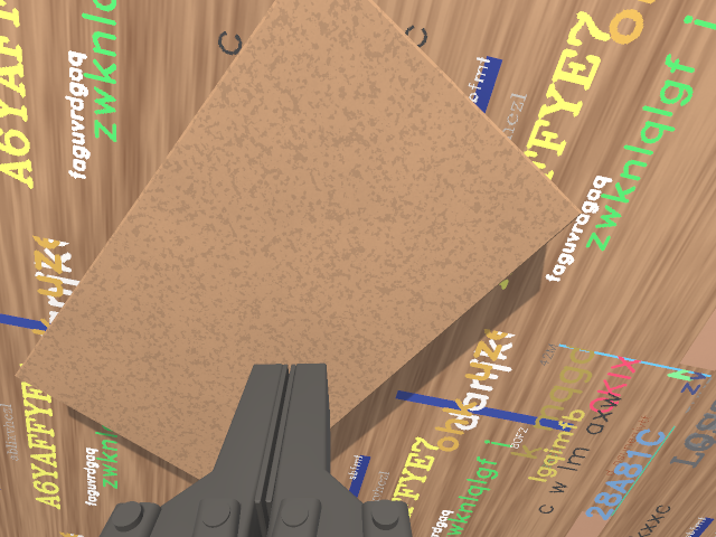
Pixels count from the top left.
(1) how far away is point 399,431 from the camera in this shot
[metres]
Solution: 0.221 m.
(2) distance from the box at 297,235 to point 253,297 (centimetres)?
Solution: 2.8 cm or so.
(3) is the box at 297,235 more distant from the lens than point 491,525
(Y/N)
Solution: N
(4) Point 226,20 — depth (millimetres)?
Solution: Roughly 147 mm.
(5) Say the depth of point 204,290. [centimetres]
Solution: That's 16.1 cm.
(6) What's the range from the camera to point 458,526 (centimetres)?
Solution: 25.0 cm.
